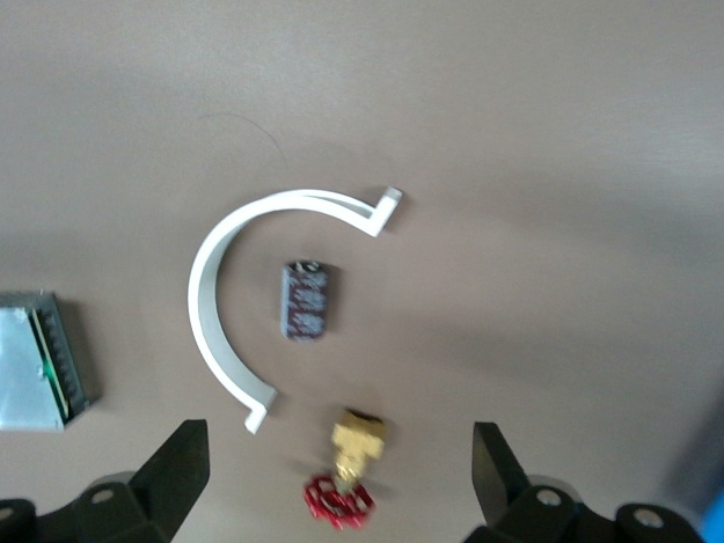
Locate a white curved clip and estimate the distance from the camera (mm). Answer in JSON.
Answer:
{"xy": [217, 330], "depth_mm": 324}

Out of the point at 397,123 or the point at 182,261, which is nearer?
the point at 397,123

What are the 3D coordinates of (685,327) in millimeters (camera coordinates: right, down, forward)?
(201, 35, 273)

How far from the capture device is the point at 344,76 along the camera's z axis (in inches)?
10.40

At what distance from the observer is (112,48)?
0.282 m

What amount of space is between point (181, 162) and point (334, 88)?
4.45 inches

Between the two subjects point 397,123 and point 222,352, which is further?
point 222,352

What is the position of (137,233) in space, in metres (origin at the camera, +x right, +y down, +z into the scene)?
(-0.159, -0.027, 0.318)

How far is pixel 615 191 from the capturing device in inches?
10.13

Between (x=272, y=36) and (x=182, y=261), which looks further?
(x=182, y=261)

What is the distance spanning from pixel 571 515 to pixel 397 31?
0.246 meters

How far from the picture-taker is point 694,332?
273 millimetres

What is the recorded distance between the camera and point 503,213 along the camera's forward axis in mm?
272

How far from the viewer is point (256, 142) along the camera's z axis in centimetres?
28.5

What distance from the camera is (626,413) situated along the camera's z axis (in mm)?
297

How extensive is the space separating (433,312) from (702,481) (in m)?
0.221

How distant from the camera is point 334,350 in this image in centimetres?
32.0

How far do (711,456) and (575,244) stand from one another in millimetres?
179

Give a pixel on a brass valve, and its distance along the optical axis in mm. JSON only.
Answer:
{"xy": [348, 474], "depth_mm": 314}
